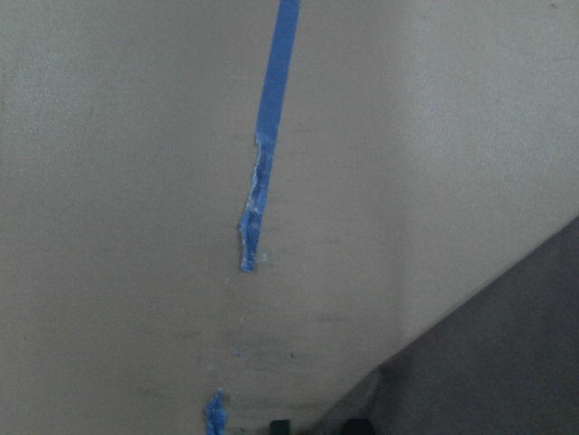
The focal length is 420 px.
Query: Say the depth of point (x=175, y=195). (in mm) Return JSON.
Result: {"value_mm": 180}
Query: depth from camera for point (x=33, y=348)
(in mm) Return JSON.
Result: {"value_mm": 167}
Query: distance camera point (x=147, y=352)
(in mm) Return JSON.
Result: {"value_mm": 165}
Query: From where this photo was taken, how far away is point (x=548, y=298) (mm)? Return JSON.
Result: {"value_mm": 163}
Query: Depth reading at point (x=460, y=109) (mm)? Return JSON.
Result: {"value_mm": 183}
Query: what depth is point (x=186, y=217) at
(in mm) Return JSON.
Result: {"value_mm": 177}
